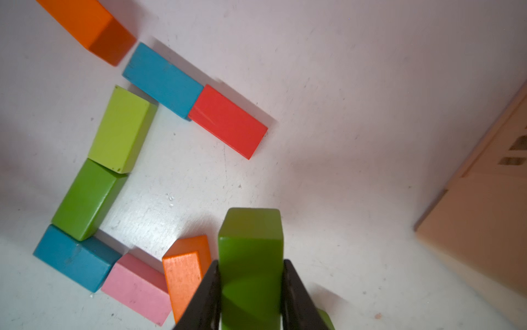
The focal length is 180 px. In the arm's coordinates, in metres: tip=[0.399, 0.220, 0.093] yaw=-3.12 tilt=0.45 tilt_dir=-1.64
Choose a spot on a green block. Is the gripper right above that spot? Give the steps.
Green block: pixel (250, 242)
Spot straight below the gripper: (255, 270)
Offset right in the image ≈ -0.004 m
Offset up in the image ≈ 0.018 m
Image right, in the arm's axes = (cos(yaw), sin(yaw)) = (cos(-3.12), sin(-3.12)) = (-1.000, -0.022)
Image up, in the arm's axes = (-sin(yaw), cos(yaw)) = (0.022, -1.000)
Move = offset right · image right + offset up · image up = -0.004 · (-1.000, -0.022) + 0.018 · (0.022, -1.000) = (0.004, -0.018) m
New position = tip + move = (0.399, 0.220) + (0.004, -0.018) = (0.403, 0.202) m
Distance to move = √(0.004² + (-0.018)²) = 0.018 m
Lined up (within 0.02 m)? 0.018 < 0.02, so yes
